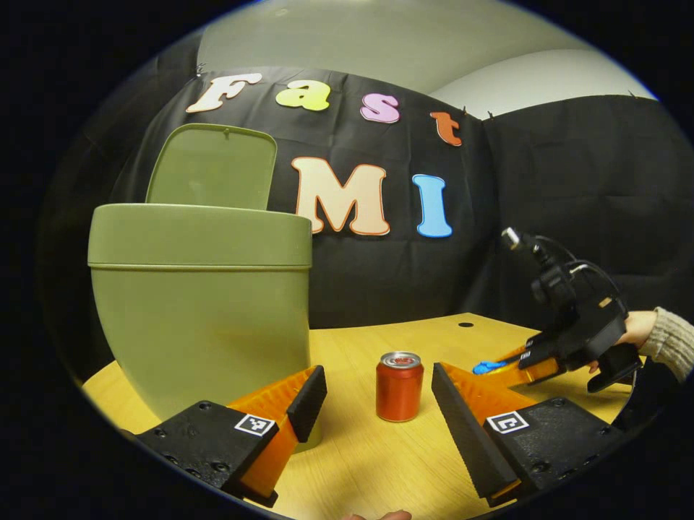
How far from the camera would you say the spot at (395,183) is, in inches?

About 30.9 inches.

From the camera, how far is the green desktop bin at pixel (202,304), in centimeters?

About 13.2 centimeters.

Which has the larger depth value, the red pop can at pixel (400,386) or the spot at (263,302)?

The red pop can at pixel (400,386).

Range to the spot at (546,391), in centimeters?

About 19.8 centimeters.

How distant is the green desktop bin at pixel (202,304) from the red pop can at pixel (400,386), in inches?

About 8.0 inches.

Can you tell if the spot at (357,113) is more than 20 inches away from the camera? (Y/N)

Y.

